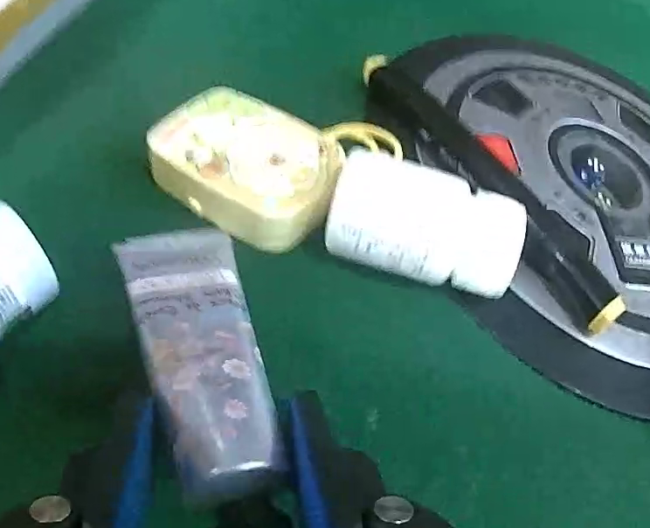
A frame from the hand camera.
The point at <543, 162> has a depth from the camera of 20.1 centimetres.
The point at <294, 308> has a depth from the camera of 15.6 centimetres.
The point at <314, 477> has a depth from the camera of 8.8 centimetres.
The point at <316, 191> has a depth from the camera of 16.3 centimetres.
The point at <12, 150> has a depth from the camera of 17.7 centimetres.
